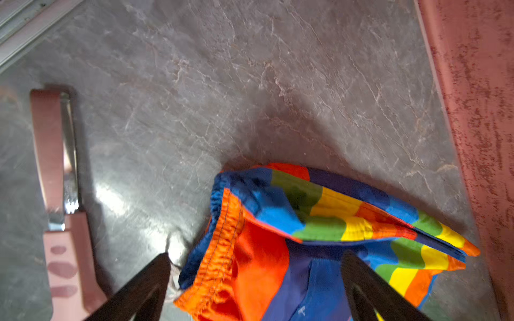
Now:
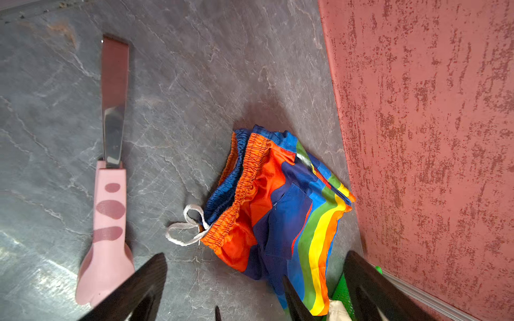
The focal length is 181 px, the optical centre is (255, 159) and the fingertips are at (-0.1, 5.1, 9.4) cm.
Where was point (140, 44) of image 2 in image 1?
[83, 85]
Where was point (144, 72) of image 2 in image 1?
[94, 116]
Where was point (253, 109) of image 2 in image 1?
[253, 130]
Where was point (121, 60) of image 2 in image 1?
[51, 113]
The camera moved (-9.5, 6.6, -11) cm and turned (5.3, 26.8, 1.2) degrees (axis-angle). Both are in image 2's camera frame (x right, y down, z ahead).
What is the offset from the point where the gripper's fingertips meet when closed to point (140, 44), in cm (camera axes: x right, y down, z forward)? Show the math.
In image 1: (83, 85)
Lens distortion: small
Corrected for the turn = (83, 85) rotated by (-5.3, -26.8, -1.2) degrees = (-226, 44)
Disparity in x = -226 - 140 = -366 px
Pixels from centre = -226 - 255 = -481 px
Depth = (focal length * move right - pixels from centre * move ahead) / disparity = (181 * (-9.5) - (-481) * (-11)) / (-366) = (-1719.5 - 5291) / (-366) = -7010.5 / (-366) = 19.2 cm
Right of the camera: about -12.2 cm
Down from the camera: about -11.4 cm
From the fingertips = (right, down, depth) - fingertips = (-12.2, -11.4, 19.2) - (-0.1, 5.1, 9.4) = (-12.1, -16.5, 9.8) cm
Between the fingers? no
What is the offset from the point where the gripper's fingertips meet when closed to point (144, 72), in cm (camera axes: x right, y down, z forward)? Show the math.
In image 1: (94, 116)
Lens distortion: small
Corrected for the turn = (94, 116) rotated by (-5.3, -26.8, -1.2) degrees = (-192, 108)
Disparity in x = -192 - 144 = -336 px
Pixels from centre = -192 - 255 = -447 px
Depth = (focal length * move right - pixels from centre * move ahead) / disparity = (181 * (-9.5) - (-447) * (-11)) / (-336) = (-1719.5 - 4917) / (-336) = -6636.5 / (-336) = 19.8 cm
Right of the camera: about -12.1 cm
Down from the camera: about -8.9 cm
From the fingertips = (right, down, depth) - fingertips = (-12.1, -8.9, 19.8) - (-0.1, 5.1, 9.4) = (-12.0, -14.0, 10.4) cm
Between the fingers? no
